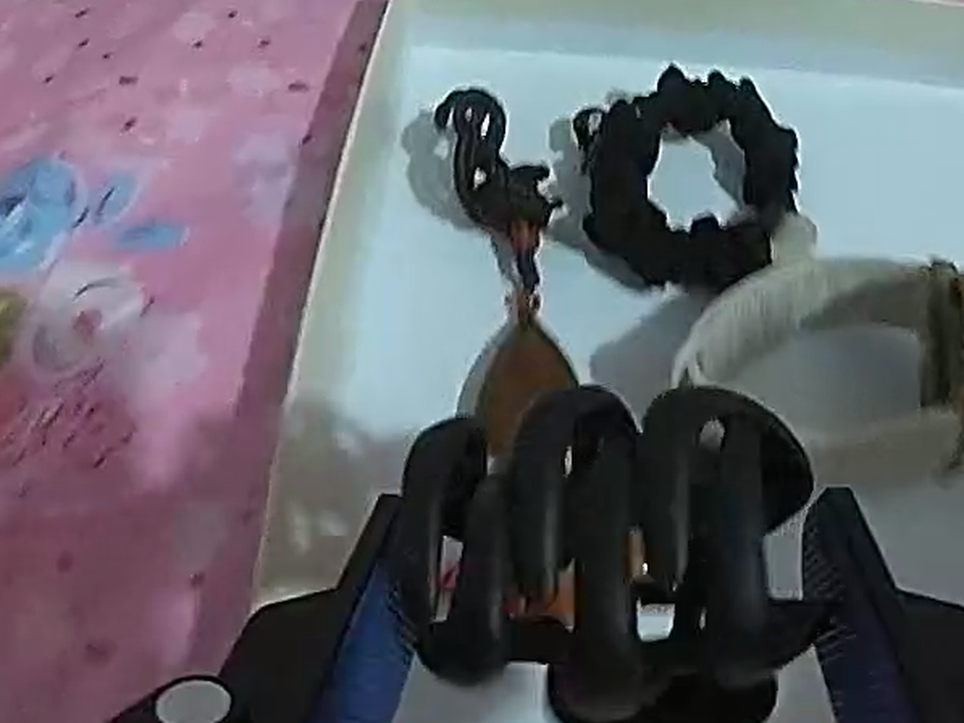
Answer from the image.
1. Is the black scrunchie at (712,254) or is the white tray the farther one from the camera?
The white tray.
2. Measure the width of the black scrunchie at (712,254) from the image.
Around 2.2in.
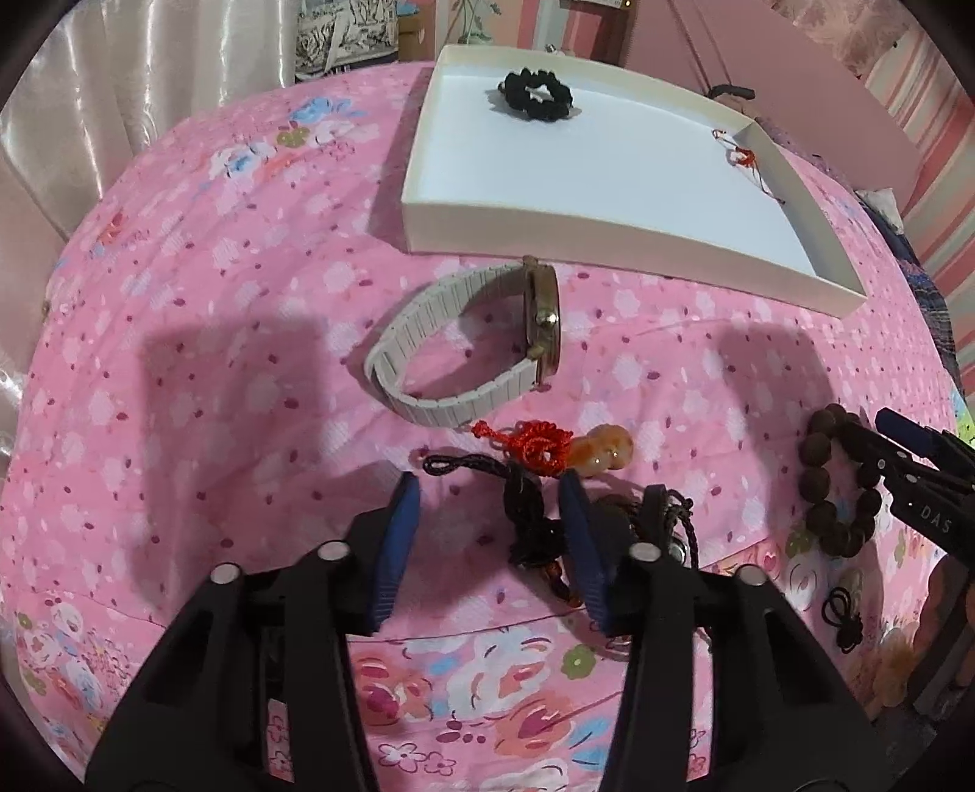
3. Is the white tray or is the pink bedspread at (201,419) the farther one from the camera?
The white tray.
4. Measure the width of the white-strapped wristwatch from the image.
Around 2.8in.
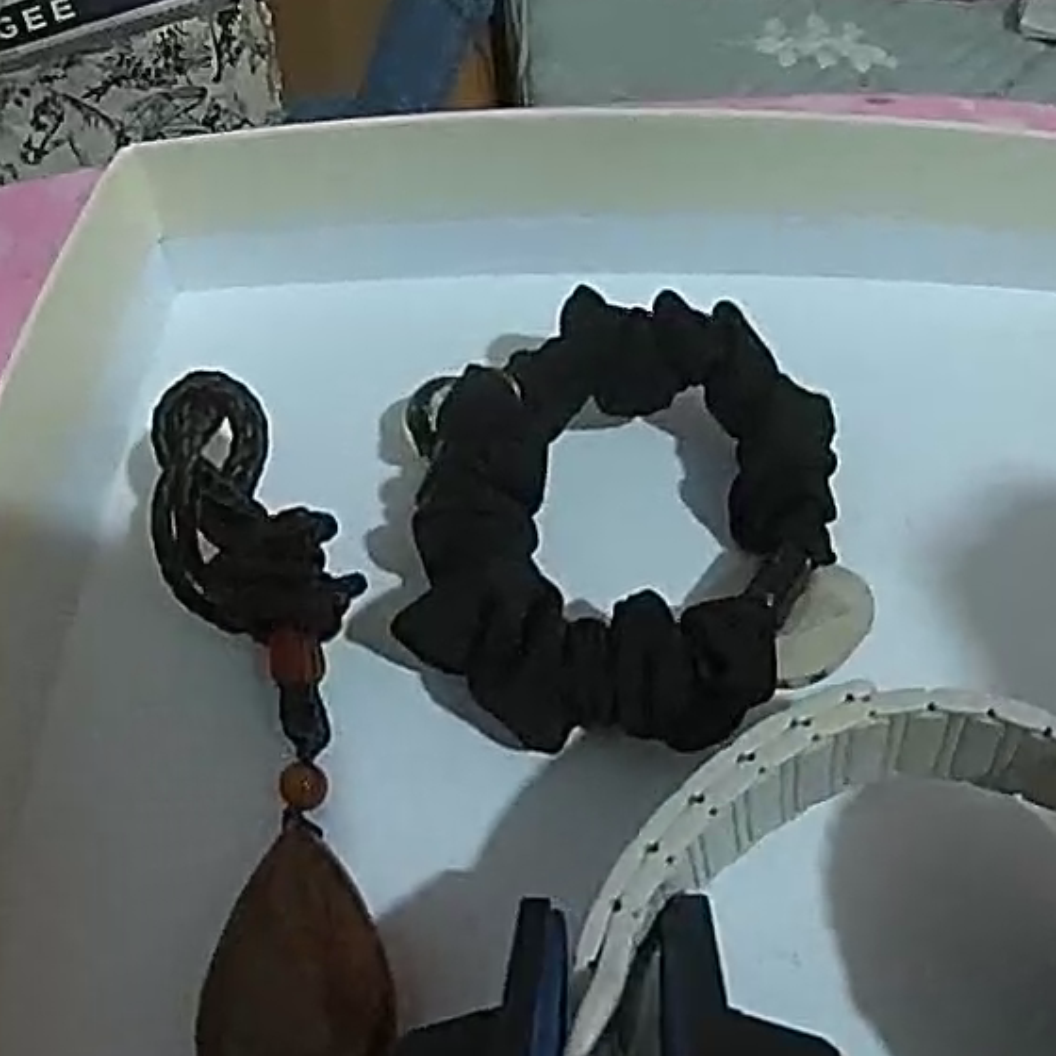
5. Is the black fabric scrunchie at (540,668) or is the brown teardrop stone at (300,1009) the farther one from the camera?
The black fabric scrunchie.
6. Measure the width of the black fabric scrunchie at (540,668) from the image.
Around 2.2in.
